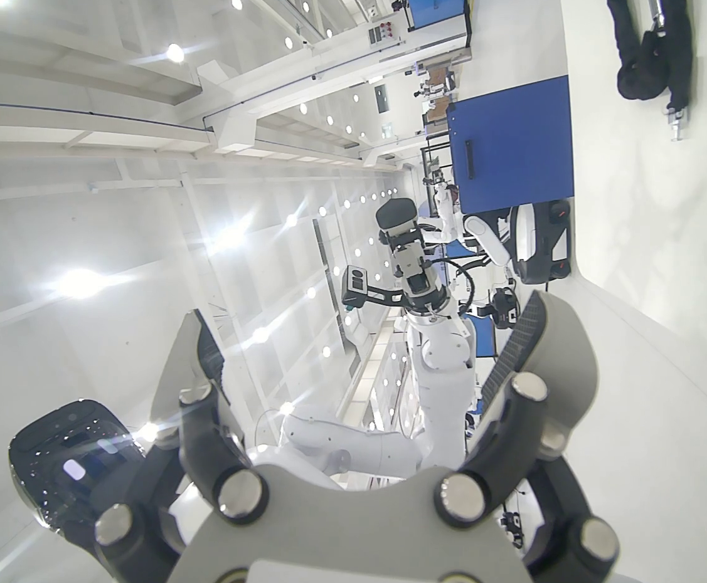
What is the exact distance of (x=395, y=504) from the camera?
64 mm

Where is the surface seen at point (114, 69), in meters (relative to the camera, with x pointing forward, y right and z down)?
(3.114, -2.706, -2.525)

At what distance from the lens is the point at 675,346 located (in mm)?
1223

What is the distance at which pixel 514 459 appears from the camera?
7.4cm

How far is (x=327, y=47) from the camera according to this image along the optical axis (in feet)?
12.412

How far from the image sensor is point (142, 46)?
11.090 feet

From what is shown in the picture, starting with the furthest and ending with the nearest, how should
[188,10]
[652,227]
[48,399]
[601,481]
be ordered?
[188,10] → [48,399] → [601,481] → [652,227]

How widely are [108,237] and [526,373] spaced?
14.304 feet

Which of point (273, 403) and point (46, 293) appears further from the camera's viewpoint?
point (273, 403)

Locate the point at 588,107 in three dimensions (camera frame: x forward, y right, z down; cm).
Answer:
(48.6, 38.5, -30.1)

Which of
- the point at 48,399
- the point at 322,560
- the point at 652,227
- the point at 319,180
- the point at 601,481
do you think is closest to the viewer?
the point at 322,560

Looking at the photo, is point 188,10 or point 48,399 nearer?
point 48,399

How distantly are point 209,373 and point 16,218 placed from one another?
160.94 inches

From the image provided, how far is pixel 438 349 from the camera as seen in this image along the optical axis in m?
0.516

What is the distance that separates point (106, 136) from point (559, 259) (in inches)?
167.13

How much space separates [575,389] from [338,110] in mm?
8133

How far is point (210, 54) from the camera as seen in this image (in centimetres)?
423.0

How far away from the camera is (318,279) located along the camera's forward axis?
22.159ft

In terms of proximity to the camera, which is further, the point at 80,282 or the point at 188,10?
the point at 188,10

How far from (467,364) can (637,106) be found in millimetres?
422

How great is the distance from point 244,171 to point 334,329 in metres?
3.865

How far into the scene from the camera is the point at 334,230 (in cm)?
733.2

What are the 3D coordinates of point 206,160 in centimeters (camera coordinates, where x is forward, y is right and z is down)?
(445.5, -222.3, -201.5)
